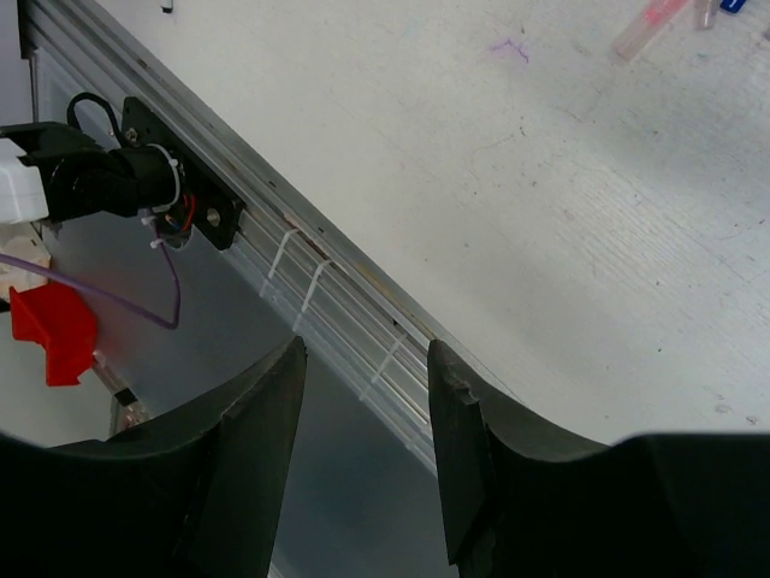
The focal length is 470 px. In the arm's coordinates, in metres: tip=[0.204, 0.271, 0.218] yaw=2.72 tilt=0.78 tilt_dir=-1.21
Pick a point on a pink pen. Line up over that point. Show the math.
Pink pen: at (647, 24)
Spot straight below the gripper: (556, 232)
Error right in the image ≈ 0.034 m
Error up in the image ≈ 0.115 m
Image right, in the arm's axes = (cos(yaw), sin(yaw)) = (cos(2.72), sin(2.72)) = (-0.912, 0.409)
Image up, in the arm's axes = (-sin(yaw), cos(yaw)) = (-0.409, -0.912)
Move = error right × image right + error up × image up = 0.034 × (-0.912, 0.409) + 0.115 × (-0.409, -0.912) = (-0.078, -0.091) m
Target = tip + move = (0.204, 0.271) + (-0.078, -0.091) = (0.126, 0.180) m
Length of the move = √((-0.078)² + (-0.091)²) = 0.120 m
Lined up before the move (within 0.02 m)? 0.120 ≥ 0.02, so no
